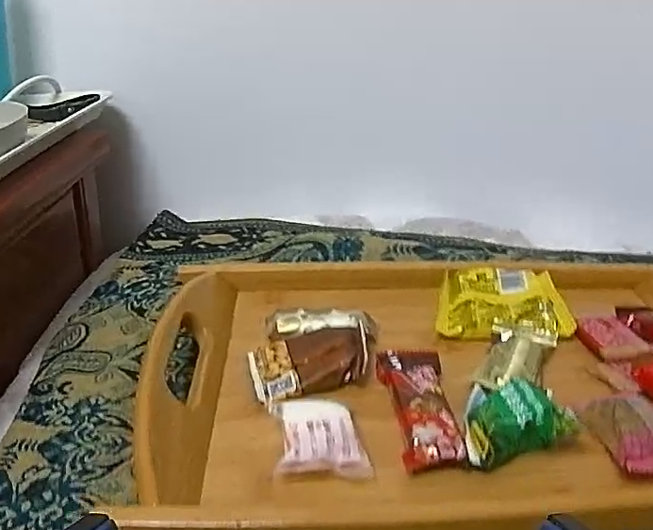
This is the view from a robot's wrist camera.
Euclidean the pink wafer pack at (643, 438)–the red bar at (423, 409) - 10.9 centimetres
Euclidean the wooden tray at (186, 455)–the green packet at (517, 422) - 15.5 centimetres
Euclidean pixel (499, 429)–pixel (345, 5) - 44.1 centimetres
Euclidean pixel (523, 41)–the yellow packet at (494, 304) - 30.0 centimetres
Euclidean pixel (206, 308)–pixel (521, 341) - 19.3 centimetres
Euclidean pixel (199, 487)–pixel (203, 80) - 44.8 centimetres
